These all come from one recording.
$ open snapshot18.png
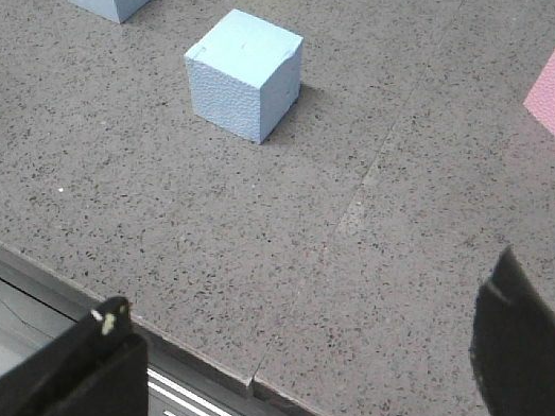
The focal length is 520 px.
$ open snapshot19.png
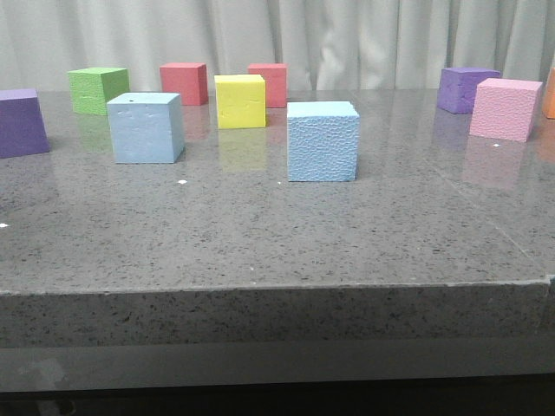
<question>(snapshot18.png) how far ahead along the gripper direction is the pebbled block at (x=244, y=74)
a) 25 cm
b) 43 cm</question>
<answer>a</answer>
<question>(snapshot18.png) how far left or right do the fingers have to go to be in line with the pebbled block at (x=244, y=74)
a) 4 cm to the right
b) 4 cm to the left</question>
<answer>b</answer>
